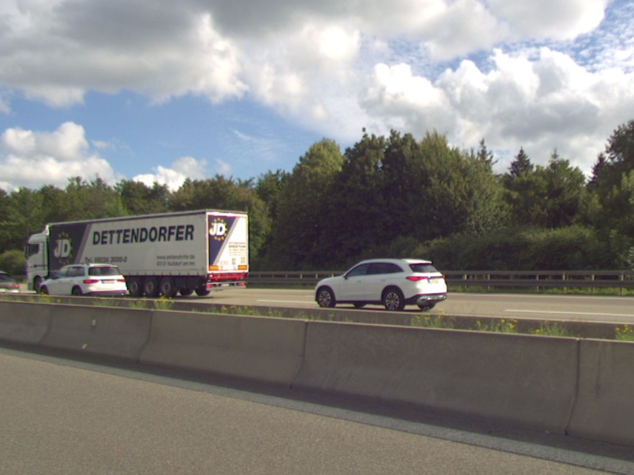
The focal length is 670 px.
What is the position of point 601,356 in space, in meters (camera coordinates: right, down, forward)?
(2.42, 0.99, 5.51)

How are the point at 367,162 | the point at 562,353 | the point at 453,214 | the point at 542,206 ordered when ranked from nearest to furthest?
the point at 562,353 < the point at 453,214 < the point at 367,162 < the point at 542,206

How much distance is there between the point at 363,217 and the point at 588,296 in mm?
21369

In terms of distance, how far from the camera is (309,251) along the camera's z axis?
51612 mm

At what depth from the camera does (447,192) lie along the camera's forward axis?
42.3m

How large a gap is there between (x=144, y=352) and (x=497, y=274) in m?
24.2

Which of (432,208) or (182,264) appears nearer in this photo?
(182,264)

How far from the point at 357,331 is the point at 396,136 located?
43.5 metres

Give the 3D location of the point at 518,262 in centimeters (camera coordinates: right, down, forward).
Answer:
(1132, 139, 3677)

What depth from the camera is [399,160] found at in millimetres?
48682

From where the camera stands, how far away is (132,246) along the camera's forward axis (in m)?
34.3

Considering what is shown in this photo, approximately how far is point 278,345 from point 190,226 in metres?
23.7

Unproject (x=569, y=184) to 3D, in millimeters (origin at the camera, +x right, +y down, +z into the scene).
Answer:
(20894, -4249, 54069)

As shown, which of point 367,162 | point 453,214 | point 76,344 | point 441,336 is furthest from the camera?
point 367,162

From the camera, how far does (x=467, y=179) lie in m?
44.8

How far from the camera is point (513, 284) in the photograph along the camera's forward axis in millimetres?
31045

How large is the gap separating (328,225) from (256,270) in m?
17.2

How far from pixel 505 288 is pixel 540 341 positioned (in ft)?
87.9

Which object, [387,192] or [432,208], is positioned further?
[387,192]

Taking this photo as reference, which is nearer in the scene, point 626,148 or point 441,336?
point 441,336

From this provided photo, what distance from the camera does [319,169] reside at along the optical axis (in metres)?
54.8

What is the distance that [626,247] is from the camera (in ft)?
102

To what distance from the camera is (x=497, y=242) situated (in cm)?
3801
